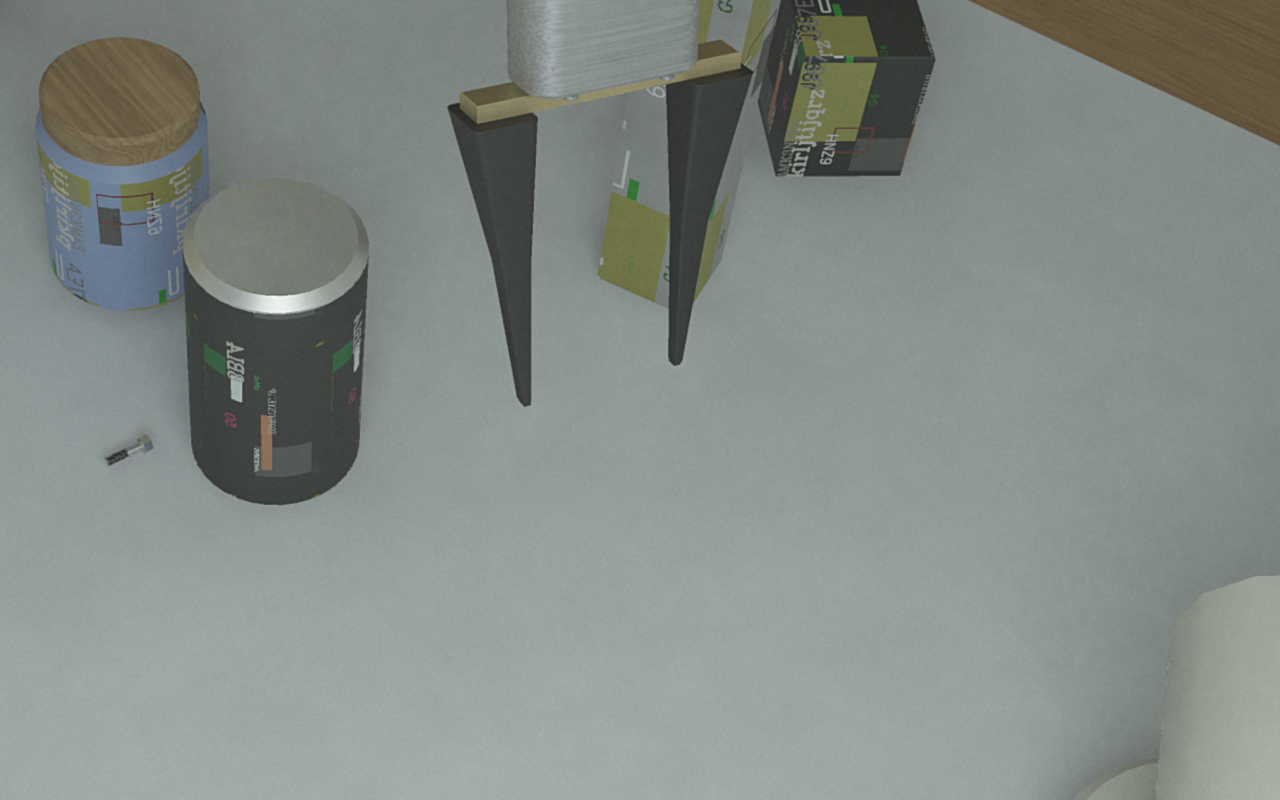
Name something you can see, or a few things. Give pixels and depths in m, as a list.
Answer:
- bolt (130, 450): 0.872 m
- can (275, 339): 0.788 m

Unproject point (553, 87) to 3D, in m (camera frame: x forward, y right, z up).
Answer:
(0.676, -0.026, 0.095)

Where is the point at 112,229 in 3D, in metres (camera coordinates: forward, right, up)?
(0.877, -0.208, 0.067)

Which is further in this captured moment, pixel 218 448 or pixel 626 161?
pixel 626 161

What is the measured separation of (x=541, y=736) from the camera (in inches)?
32.25

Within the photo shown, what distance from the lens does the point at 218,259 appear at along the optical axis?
784 mm

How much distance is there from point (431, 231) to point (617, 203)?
9.3 centimetres

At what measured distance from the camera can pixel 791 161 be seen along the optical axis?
39.95 inches

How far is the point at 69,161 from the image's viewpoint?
85.9 centimetres

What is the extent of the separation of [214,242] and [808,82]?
0.305 meters

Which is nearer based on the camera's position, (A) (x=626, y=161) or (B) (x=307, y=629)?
(B) (x=307, y=629)

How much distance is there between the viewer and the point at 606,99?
1.041 metres

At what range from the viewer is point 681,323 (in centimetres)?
76.0

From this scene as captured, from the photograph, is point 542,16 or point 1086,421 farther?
point 1086,421

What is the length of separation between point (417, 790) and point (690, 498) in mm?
173

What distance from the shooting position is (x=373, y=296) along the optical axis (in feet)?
3.100

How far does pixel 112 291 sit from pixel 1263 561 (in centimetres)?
48.4

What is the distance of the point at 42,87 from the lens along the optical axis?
85.9cm
